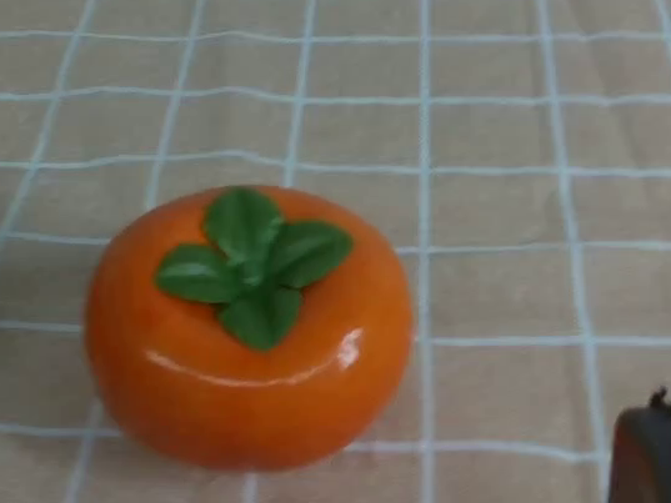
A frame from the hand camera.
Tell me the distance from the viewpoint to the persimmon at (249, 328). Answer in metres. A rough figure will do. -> roughly 0.28m
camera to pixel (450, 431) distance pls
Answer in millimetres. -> roughly 323mm
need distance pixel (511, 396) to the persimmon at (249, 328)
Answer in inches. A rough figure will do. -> roughly 4in
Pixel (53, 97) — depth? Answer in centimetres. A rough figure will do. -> roughly 44cm
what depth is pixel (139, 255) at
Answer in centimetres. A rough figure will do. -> roughly 29cm
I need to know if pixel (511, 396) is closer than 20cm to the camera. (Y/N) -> N
